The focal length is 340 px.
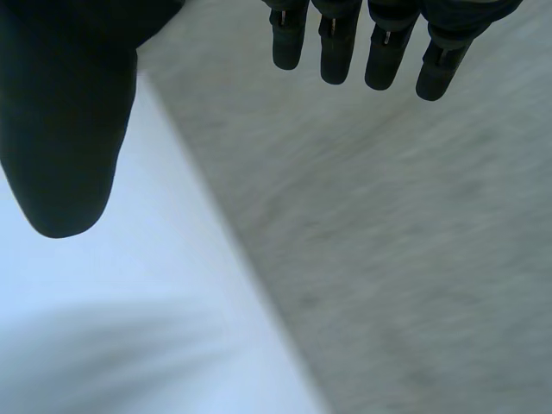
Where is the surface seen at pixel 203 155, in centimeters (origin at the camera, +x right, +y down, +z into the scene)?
(-15.4, -10.7, 75.2)

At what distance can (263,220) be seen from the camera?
663 millimetres

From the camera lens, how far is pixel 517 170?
0.511 meters

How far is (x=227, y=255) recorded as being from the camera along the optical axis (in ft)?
1.943

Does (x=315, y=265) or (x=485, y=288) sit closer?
(x=485, y=288)

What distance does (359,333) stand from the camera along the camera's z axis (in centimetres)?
55.6

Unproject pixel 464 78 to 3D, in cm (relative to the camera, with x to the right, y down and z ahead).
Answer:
(32.1, -21.1, 56.6)

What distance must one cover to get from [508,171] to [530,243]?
11.2 centimetres

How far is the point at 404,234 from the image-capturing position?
557 millimetres

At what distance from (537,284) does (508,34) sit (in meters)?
0.400

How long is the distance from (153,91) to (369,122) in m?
0.536

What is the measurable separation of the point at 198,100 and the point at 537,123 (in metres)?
0.649

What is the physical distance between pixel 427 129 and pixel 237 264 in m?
0.402

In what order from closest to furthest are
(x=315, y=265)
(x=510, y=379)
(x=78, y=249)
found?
(x=78, y=249), (x=510, y=379), (x=315, y=265)

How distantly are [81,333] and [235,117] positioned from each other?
55.4 cm

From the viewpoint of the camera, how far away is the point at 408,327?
52.8cm

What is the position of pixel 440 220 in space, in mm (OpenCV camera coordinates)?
(266, 26, 539)

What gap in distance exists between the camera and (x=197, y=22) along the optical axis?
2.762ft

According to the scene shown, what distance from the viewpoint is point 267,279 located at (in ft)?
2.087

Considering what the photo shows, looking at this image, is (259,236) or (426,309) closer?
(426,309)

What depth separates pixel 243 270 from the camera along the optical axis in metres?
0.614

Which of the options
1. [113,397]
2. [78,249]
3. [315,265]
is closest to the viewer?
[113,397]
